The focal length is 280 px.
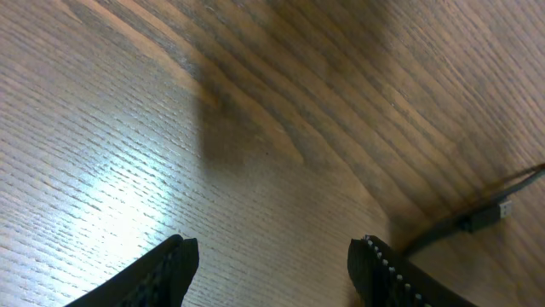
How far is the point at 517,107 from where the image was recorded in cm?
20.1

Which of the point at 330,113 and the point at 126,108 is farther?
the point at 330,113

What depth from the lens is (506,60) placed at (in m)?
0.190

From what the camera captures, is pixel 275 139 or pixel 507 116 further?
pixel 507 116

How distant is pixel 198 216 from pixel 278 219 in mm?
49

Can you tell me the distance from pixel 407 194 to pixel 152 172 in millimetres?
168

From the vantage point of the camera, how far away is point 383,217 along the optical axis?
0.636 ft

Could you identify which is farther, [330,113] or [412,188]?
[412,188]

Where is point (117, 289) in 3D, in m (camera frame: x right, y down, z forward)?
(-0.034, 0.030, 0.060)

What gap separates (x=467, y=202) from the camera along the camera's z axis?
0.209m

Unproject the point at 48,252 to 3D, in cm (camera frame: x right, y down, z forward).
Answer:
(-12.3, 5.3, 14.8)

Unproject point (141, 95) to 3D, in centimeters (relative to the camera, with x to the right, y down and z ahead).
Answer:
(-6.9, -3.0, 14.2)

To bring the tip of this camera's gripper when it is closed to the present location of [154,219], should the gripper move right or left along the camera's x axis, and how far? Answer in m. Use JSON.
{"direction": "left", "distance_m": 0.068}

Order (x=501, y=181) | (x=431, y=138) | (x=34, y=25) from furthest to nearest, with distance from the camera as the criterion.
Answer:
(x=501, y=181), (x=431, y=138), (x=34, y=25)

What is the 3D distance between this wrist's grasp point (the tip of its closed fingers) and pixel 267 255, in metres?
0.090

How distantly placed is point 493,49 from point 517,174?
0.332 ft

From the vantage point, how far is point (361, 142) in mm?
177

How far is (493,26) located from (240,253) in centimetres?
22.3

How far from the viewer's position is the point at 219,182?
0.531 ft

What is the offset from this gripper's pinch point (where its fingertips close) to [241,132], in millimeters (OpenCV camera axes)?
(-18, -46, 63)

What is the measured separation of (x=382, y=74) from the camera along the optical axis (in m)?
0.171

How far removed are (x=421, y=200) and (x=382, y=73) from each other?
9.6cm

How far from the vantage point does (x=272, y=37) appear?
0.151m

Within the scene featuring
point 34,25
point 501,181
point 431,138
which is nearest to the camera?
point 34,25

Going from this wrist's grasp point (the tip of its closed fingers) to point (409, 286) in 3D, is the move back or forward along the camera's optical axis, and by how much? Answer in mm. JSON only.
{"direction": "back", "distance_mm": 31}

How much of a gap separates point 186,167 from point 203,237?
0.045 metres

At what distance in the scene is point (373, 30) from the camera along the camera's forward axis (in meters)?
0.163
